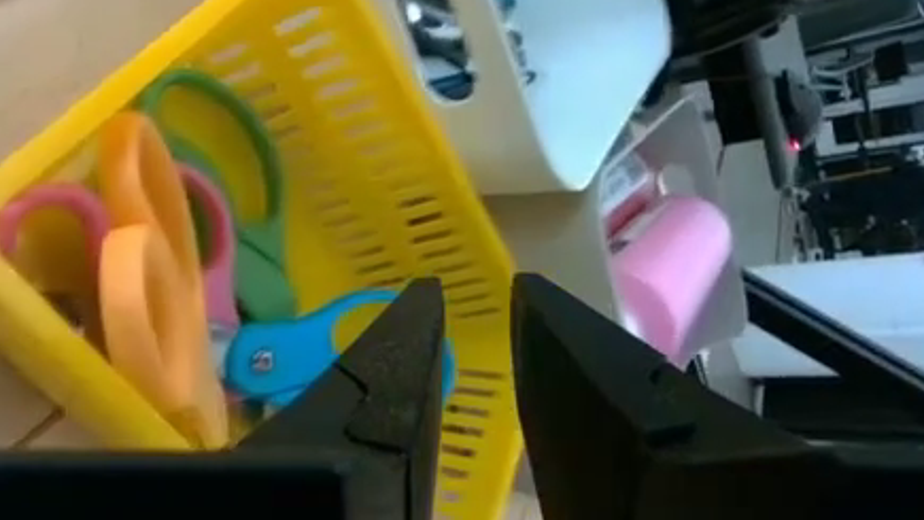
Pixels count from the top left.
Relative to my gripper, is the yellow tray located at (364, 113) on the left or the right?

left

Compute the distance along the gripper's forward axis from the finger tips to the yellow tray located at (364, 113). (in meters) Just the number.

0.095

